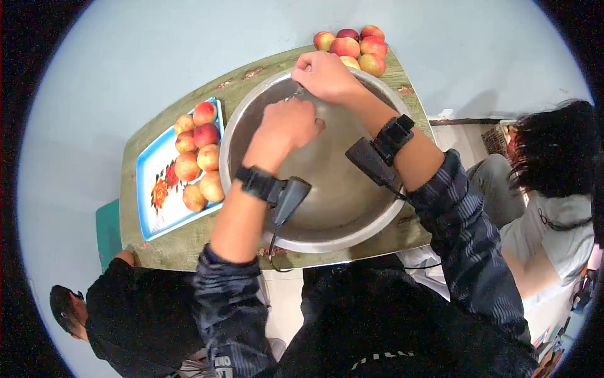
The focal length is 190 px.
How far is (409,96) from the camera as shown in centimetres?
37.9

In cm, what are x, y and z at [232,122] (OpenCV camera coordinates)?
(-15.6, -15.0, 33.2)

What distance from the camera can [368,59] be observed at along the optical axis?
1.155 feet

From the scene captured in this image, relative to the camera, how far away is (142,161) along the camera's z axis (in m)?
0.478

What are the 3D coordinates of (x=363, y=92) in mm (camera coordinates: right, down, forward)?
(73, -153, 239)

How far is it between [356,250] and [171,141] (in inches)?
24.94

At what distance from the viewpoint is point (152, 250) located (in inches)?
18.54

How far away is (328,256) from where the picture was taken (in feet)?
1.242

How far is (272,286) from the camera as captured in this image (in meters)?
1.163

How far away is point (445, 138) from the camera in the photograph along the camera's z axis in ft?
3.355

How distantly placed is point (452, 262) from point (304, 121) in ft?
0.947

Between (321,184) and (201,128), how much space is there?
13.70 inches

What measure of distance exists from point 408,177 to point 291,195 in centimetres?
15.8

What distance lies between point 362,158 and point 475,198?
171mm

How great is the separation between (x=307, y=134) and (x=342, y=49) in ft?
1.010

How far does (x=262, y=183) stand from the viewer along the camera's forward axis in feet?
0.786

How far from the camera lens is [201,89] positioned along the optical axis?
49.8 centimetres

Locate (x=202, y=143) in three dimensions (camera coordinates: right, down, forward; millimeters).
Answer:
(-281, -144, 422)
